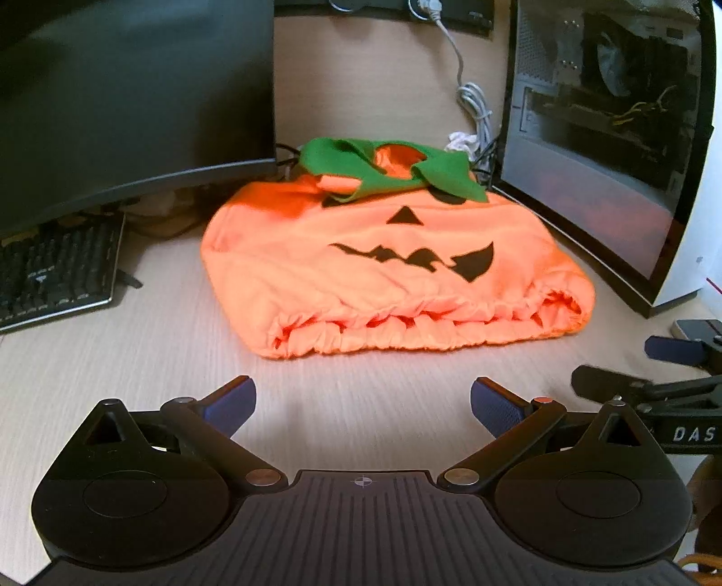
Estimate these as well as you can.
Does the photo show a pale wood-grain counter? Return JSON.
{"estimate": true}
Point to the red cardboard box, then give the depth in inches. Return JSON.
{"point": null, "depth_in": null}
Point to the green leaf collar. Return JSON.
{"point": [388, 169]}
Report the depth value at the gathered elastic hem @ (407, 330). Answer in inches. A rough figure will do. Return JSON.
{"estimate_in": 10}
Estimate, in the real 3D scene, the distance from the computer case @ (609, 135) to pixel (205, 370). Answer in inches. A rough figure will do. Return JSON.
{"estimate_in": 21}
